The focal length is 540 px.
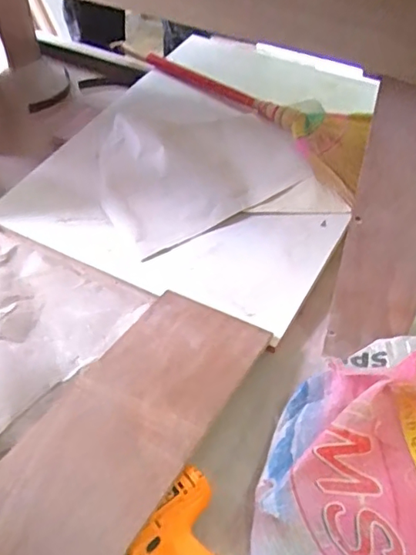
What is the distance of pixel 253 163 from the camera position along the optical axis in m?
1.056

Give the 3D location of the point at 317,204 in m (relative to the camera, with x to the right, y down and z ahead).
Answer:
(0.199, -0.133, 0.987)

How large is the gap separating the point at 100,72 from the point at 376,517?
1.253 m

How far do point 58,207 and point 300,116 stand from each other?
20.49 inches

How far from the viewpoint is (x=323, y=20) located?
1.475 ft

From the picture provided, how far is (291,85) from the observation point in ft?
4.411

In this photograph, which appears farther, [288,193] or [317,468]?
[288,193]

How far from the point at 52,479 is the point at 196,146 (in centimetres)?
68.8

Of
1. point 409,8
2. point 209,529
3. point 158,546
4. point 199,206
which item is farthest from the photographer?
point 199,206

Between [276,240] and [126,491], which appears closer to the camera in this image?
[126,491]

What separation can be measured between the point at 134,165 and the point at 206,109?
0.867ft

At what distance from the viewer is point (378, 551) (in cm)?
53.2

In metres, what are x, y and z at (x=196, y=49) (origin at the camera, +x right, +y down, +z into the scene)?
(-0.029, -0.564, 1.364)

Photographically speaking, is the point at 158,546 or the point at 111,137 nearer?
the point at 158,546

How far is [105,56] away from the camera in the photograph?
144.7cm

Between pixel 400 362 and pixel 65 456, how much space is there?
41.4 centimetres

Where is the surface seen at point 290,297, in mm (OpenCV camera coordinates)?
(129, 32, 845)

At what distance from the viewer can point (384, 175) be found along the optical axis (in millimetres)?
549

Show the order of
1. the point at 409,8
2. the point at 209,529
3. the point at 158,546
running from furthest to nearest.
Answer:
1. the point at 209,529
2. the point at 158,546
3. the point at 409,8

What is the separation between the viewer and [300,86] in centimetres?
133.4

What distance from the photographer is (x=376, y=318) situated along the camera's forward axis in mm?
683

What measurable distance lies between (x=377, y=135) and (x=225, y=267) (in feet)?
1.342

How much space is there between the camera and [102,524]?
1.833ft
